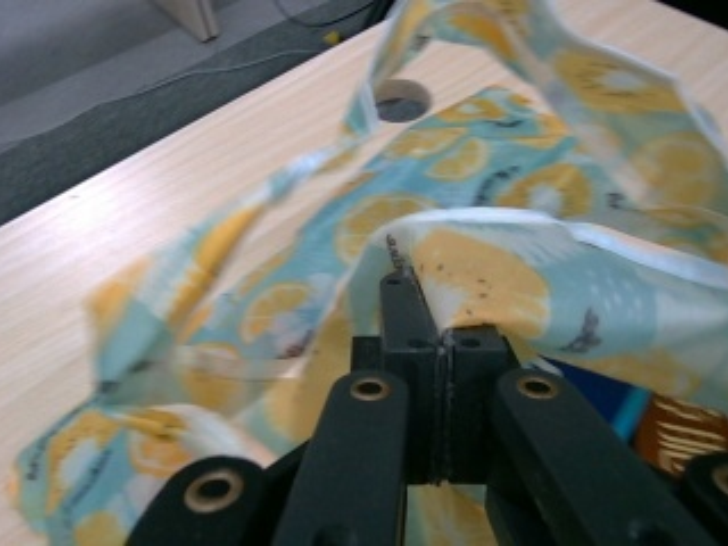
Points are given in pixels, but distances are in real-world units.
### how far is it the spot at column 478, row 458 to the spot at column 383, row 119
Roughly is fine.
Just about 30 cm.

### how far is it the spot at column 42, row 267 to the spot at column 108, row 447
Roughly is fine.
Just about 15 cm.

### how far is it the spot at column 69, row 153 to the spot at column 576, row 324
Roughly is fine.
Just about 146 cm.

